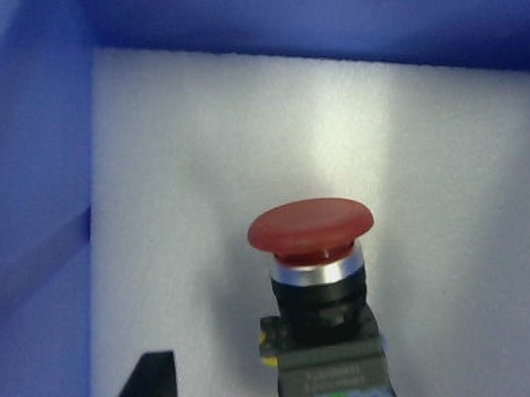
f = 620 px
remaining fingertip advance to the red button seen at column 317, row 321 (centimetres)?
2.4 centimetres
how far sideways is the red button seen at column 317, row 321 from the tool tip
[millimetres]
left by 12 millimetres
